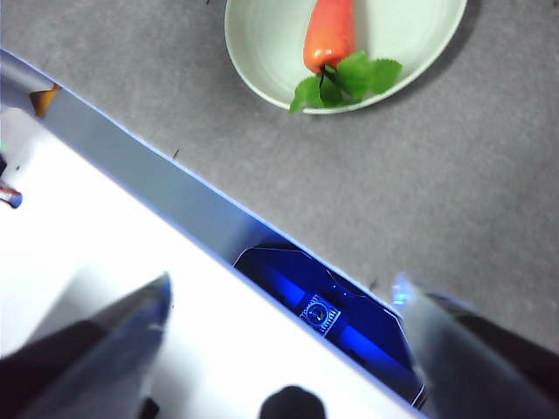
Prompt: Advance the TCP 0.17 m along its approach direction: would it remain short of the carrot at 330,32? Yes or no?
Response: Yes

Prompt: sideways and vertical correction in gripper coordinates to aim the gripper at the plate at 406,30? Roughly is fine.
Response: The alignment correction needed for the plate at 406,30 in the gripper frame is 10 cm right and 9 cm up.

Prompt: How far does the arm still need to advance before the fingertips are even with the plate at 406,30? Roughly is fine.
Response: 24 cm forward.

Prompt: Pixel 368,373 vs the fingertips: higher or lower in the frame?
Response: In the frame, pixel 368,373 appears lower than the fingertips.

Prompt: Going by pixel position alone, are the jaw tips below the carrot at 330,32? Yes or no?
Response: Yes.

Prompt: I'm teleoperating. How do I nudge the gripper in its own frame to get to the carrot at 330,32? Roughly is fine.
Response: It's 4 cm right, 9 cm up and 22 cm forward in the gripper's frame.

